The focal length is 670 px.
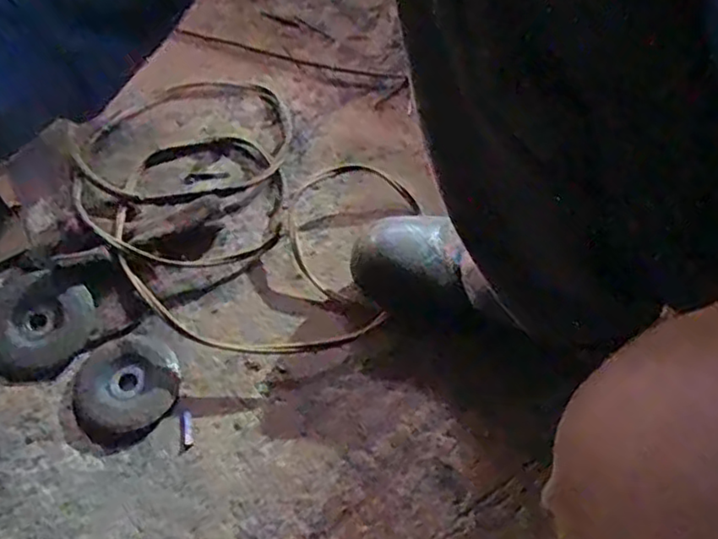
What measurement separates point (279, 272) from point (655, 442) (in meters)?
0.486

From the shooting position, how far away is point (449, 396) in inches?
22.43

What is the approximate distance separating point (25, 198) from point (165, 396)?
0.834ft

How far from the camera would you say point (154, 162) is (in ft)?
2.258

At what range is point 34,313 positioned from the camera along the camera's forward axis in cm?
58.4

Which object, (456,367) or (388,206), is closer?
(456,367)

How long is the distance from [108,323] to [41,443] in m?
0.111

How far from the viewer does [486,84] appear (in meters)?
0.340

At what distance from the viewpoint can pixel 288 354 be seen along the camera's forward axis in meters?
0.576

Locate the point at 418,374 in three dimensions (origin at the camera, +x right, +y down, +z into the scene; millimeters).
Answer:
(52, 91, 578)

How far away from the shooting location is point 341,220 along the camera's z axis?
0.657 m

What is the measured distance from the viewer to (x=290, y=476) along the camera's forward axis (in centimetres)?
53.2

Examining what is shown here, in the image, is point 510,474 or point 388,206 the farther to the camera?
point 388,206

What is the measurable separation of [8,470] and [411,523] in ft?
1.050

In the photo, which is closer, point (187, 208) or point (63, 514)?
point (63, 514)

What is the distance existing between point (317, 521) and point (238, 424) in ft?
0.331

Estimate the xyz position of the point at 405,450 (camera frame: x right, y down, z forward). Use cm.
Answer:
(3.8, 14.9, 54.6)

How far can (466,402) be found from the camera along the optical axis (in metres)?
0.567

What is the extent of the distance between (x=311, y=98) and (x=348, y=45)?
102 mm

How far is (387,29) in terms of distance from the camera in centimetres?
80.5

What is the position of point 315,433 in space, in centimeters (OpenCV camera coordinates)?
(-3.6, 13.6, 55.0)
